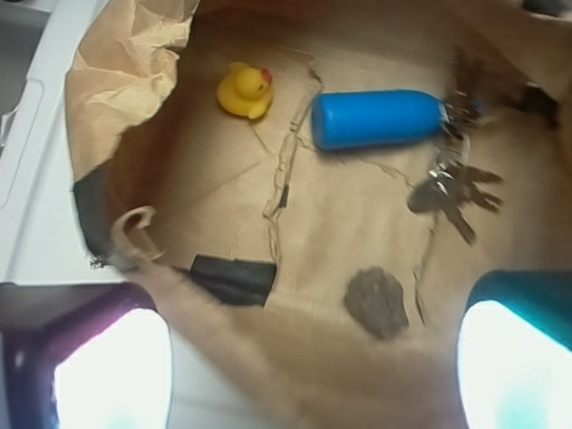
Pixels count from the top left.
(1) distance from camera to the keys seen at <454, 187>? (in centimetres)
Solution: roughly 26.0 centimetres
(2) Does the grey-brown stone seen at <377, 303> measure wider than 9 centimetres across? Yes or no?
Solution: no
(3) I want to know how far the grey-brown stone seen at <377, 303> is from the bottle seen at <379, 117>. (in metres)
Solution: roughly 0.111 metres
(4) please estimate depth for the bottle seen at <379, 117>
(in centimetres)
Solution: roughly 23.4 centimetres
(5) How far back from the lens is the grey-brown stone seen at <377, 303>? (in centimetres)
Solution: roughly 23.9 centimetres
